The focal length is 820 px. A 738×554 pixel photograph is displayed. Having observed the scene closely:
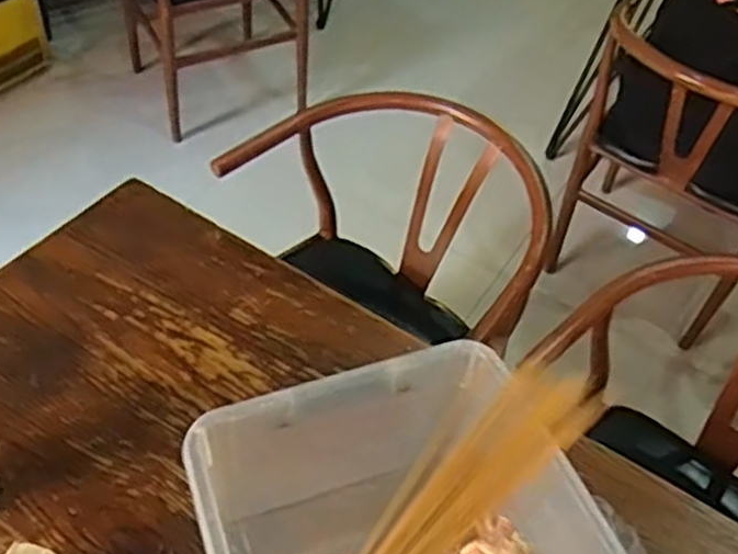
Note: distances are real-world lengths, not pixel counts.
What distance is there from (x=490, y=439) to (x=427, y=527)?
5.4 centimetres

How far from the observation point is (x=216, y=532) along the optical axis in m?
0.626

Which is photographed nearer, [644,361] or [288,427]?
[288,427]

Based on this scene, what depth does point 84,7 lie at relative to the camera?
2.691 meters

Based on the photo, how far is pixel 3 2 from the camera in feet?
7.343

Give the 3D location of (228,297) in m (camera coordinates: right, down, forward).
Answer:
(-0.172, 0.026, 1.002)

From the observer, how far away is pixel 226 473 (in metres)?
0.714

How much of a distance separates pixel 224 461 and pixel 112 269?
0.414 metres

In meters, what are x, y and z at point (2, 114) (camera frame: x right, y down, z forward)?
(-1.018, -0.450, 2.270)

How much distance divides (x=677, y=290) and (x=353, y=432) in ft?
4.776

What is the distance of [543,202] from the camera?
3.978ft

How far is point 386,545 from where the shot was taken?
0.407 m

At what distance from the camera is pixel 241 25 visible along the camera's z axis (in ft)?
8.645

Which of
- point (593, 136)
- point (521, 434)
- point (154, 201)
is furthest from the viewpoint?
point (593, 136)

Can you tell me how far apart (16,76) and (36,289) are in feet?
5.219

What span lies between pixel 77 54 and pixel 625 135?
5.580 feet

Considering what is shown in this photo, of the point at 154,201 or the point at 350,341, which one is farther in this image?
the point at 154,201

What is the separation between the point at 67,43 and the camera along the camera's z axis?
8.340 feet

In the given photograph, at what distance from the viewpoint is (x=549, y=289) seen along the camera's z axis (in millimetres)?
1968

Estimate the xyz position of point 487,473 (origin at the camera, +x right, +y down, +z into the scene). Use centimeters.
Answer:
(5.9, 9.9, 41.4)

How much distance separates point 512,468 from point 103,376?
61.9cm

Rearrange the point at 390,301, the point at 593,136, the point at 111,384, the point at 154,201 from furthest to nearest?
the point at 593,136, the point at 390,301, the point at 154,201, the point at 111,384

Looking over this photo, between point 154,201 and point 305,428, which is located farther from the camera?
point 154,201
